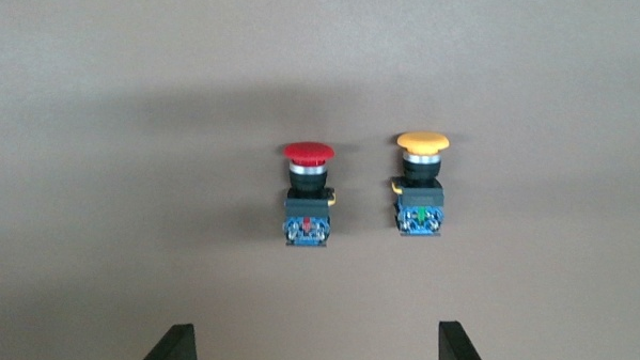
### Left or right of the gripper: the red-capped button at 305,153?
left

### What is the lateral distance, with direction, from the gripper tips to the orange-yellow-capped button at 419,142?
6.8 cm right

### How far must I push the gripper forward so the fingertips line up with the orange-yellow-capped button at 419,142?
15.1 cm

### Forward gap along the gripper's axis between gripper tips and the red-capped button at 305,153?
14.9 cm

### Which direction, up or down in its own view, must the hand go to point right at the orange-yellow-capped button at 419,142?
up

